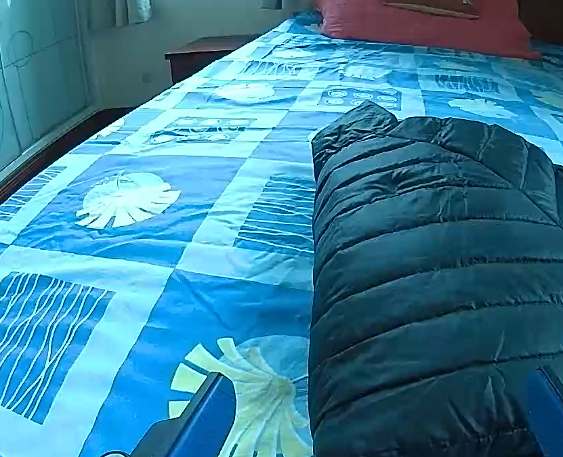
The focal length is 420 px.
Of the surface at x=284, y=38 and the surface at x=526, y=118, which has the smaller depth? the surface at x=526, y=118
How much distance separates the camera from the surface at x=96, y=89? approximately 2.310 m
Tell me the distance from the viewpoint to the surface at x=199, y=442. approximately 0.089 m
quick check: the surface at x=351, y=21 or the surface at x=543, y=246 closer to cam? the surface at x=543, y=246
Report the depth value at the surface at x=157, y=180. approximately 0.522 m
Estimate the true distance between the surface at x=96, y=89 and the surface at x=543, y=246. approximately 2.629 m
